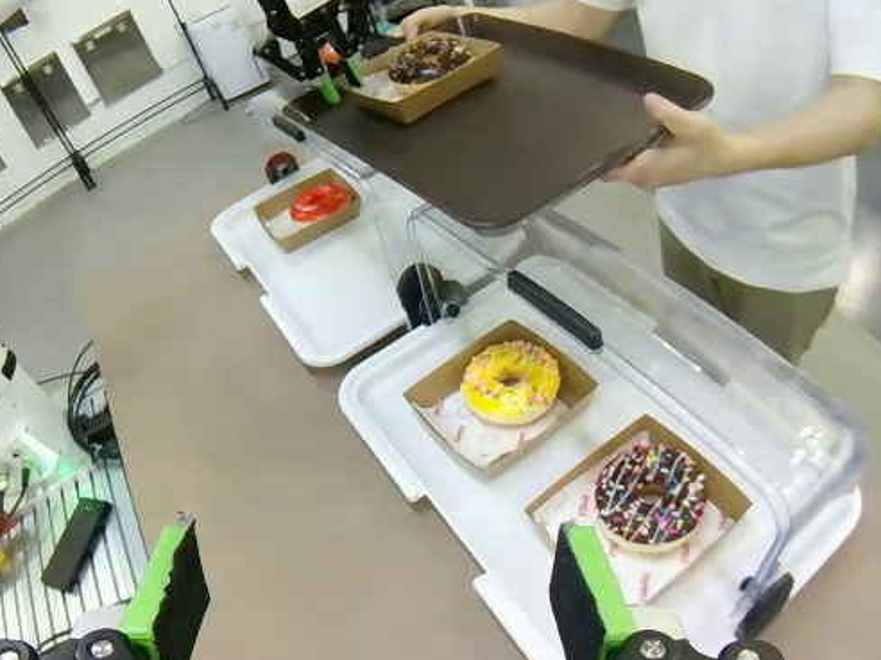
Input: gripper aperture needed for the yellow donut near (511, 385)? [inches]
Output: Somewhere near 4 in.
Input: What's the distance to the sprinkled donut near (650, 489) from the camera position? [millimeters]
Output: It's 472 mm away.
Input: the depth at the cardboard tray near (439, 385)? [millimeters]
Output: The camera is 645 mm from the cardboard tray near (439, 385).
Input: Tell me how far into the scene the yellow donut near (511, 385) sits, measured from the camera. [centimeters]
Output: 60 cm from the camera.
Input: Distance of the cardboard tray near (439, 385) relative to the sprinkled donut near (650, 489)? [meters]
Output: approx 0.24 m
